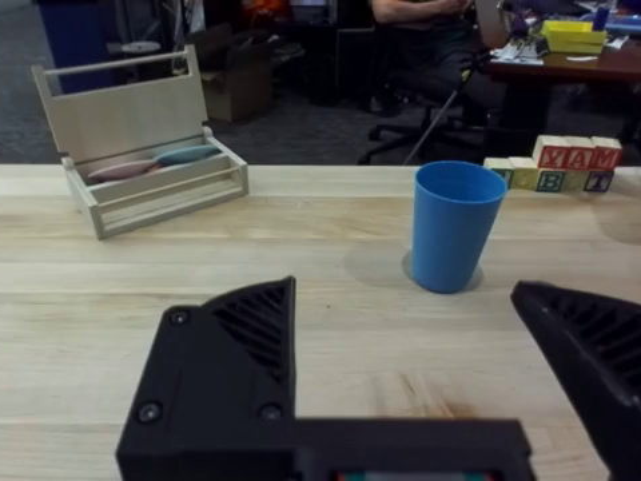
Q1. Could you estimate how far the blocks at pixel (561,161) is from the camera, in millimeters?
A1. 603 millimeters.

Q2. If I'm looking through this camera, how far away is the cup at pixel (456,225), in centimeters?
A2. 40.2 centimeters.

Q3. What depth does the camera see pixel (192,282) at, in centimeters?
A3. 46.0 centimeters.

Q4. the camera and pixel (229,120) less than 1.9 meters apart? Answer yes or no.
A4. No.

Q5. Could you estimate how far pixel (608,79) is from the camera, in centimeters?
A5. 191.2 centimeters.

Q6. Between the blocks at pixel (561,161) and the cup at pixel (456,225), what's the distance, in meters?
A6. 0.282 meters.

